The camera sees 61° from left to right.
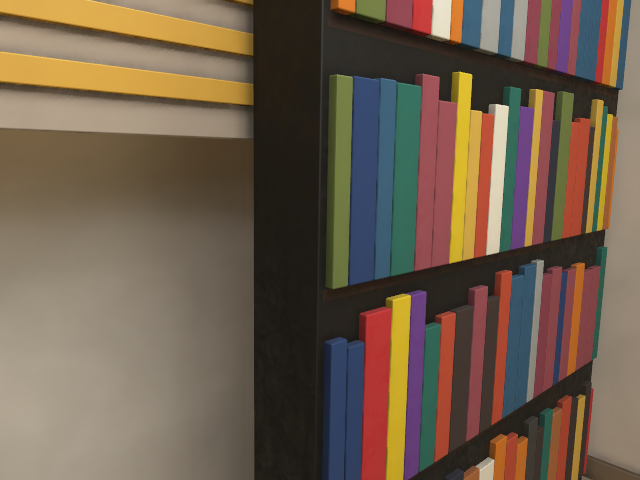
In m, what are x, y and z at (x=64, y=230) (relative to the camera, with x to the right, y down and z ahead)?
(-0.594, -0.022, 1.269)

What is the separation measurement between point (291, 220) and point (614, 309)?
5.302ft

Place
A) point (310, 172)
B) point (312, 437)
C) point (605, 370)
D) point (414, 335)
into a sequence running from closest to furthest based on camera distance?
point (310, 172) < point (312, 437) < point (414, 335) < point (605, 370)

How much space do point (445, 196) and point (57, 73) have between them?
2.672ft

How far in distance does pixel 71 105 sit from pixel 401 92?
1.991ft

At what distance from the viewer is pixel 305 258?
40.83 inches

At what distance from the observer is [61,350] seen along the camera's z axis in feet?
4.25

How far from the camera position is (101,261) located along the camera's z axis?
1338 millimetres

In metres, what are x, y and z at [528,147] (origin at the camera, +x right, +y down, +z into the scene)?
(0.572, -0.254, 1.497)

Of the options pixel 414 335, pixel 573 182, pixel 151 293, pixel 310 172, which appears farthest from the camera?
pixel 573 182

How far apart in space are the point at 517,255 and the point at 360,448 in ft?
2.49

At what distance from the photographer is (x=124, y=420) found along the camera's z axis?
1.43 m

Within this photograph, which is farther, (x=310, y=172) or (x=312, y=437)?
(x=312, y=437)

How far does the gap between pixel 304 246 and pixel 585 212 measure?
1.23m

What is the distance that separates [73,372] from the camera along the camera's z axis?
132.3 cm

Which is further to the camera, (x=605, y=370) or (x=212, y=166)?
(x=605, y=370)

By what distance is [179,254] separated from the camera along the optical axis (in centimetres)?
148.6

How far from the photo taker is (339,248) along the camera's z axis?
3.342 feet

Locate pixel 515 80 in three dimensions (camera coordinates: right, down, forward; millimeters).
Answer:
(517, -422, 1443)

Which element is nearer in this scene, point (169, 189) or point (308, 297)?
point (308, 297)

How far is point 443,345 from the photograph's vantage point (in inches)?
51.72

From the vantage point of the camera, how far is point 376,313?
1120 millimetres

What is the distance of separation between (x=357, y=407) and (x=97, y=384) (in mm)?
685
